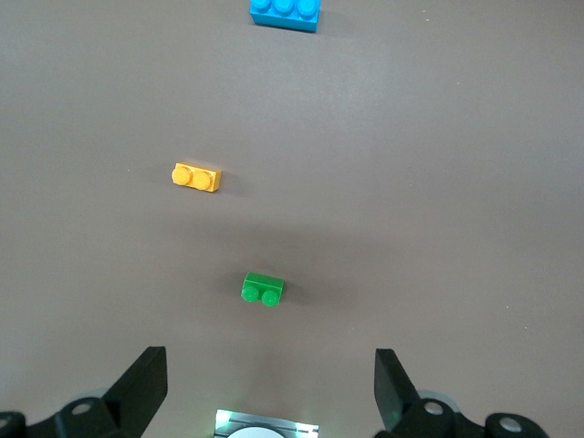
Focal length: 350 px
(1) Would tapping the yellow block at 196,177 from the left move it closer to the middle of the image?
Options: yes | no
Solution: yes
(2) If you cropped rows off the top of the photo one at a time, which of the green two-stud brick at 263,289 or the yellow block at 196,177 would disappear first?
Options: the green two-stud brick | the yellow block
Solution: the yellow block
(3) Calling sorted(objects, key=lambda o: o.y) on pixel coordinates with y pointing down, which is last, the yellow block at 196,177 or the green two-stud brick at 263,289?
Options: the yellow block | the green two-stud brick
Solution: the green two-stud brick
